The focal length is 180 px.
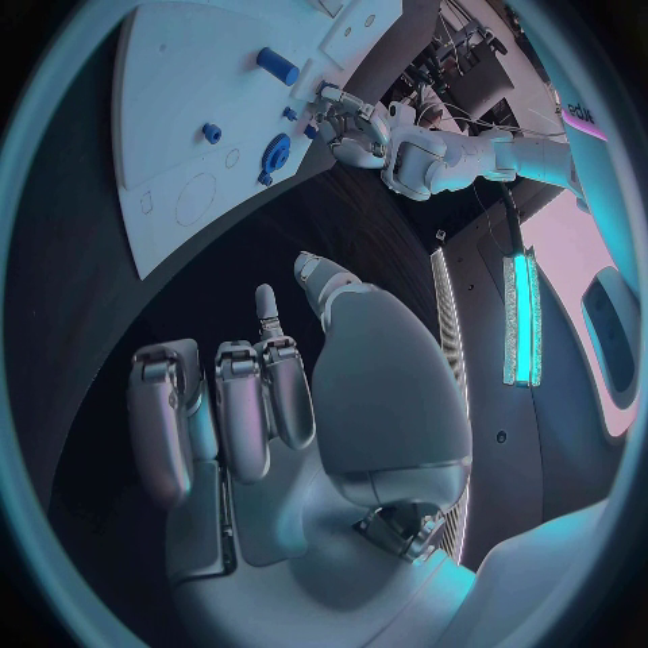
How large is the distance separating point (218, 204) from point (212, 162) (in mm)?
72

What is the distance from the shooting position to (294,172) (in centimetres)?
39.8

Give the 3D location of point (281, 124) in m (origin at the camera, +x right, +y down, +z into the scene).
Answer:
(-0.058, -0.245, 0.212)

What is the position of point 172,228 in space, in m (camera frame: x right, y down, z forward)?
(-0.177, -0.092, 0.165)

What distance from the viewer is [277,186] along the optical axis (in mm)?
395

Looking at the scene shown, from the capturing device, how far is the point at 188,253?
0.248 metres

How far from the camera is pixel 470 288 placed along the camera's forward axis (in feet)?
5.271

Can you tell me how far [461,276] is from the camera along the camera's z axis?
1.818m

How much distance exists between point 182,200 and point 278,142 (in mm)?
164

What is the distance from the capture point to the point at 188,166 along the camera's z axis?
130 mm

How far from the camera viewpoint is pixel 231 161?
0.185 m

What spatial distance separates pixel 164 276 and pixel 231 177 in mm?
157

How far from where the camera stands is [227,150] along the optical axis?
16.4cm

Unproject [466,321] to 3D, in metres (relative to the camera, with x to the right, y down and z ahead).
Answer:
(1.483, -0.014, 1.477)

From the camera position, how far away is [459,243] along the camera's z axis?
6.797 ft

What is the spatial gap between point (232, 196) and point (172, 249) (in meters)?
0.116
